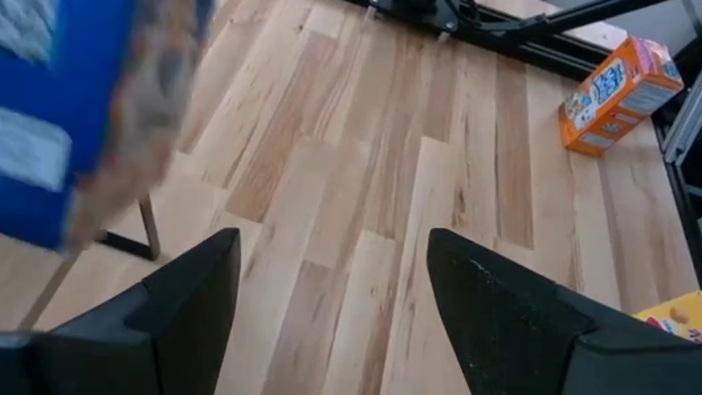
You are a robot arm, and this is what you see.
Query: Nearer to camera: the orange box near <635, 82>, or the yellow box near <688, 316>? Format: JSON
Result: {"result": "yellow box"}
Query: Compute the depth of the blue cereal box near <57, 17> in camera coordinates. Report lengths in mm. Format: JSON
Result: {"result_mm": 82}
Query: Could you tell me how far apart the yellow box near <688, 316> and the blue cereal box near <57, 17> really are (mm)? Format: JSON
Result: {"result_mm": 403}
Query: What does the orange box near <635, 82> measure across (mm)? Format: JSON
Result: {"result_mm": 78}
